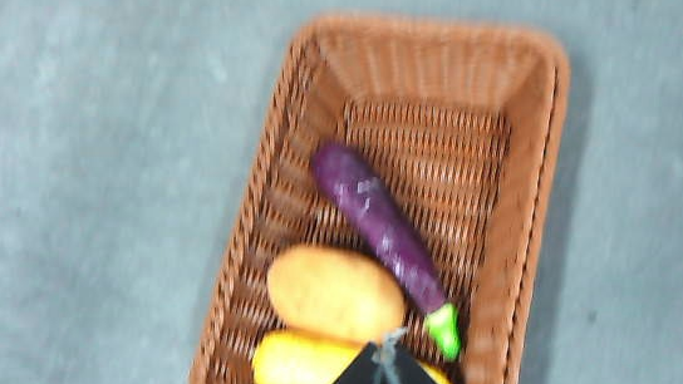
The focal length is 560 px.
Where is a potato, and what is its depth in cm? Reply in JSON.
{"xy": [328, 291], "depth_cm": 34.1}
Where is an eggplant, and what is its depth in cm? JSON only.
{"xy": [345, 177], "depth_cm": 37.8}
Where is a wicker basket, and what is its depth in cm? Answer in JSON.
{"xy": [451, 108], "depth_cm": 43.3}
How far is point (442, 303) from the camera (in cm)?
36.1
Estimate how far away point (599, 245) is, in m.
0.396
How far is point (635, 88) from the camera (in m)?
0.421
